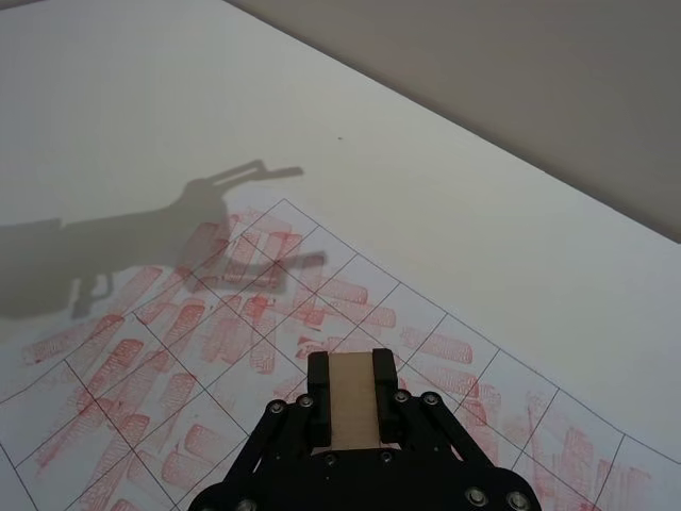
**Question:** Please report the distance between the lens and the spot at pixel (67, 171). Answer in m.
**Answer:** 0.314

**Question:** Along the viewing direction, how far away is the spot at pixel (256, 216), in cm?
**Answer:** 27.9

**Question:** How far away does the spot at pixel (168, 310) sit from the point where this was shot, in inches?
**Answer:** 9.2

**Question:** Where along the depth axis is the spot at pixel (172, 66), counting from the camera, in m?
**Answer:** 0.404

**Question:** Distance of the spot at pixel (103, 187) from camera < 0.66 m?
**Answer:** Yes.

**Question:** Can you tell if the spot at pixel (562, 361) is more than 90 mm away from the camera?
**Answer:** Yes.

